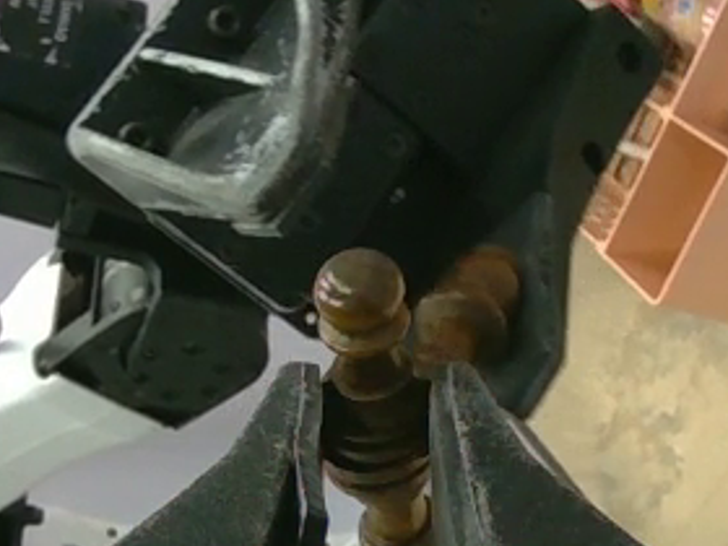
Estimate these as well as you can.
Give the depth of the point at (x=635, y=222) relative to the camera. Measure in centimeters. 60.4 centimeters, roughly.
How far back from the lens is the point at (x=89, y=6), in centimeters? Close to 30.0 centimeters.
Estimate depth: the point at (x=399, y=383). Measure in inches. Roughly 5.5 inches from the viewpoint.
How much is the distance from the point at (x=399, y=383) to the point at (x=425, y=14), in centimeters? It comes to 13.1 centimeters.
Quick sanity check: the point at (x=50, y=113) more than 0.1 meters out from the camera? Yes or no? yes
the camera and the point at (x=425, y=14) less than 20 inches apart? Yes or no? yes
